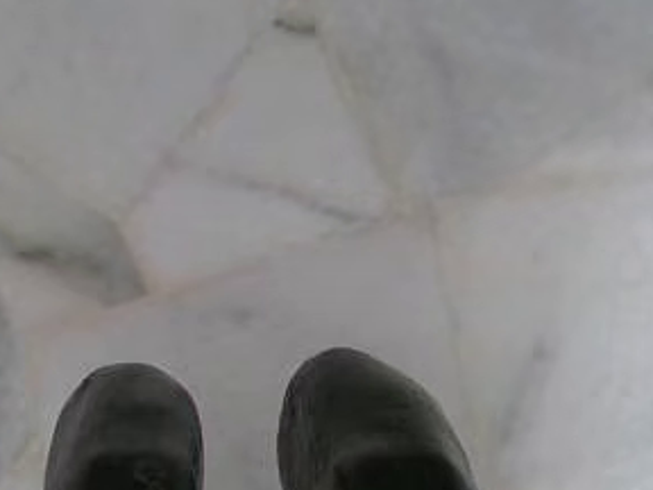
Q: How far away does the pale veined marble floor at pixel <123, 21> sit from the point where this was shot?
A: About 68.7 centimeters.
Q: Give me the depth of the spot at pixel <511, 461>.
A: About 68.1 centimeters.
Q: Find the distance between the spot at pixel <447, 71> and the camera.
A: About 72.5 centimeters.
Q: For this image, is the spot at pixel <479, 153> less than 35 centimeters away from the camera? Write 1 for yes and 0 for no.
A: 0
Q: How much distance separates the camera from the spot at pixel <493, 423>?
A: About 68.3 centimeters.
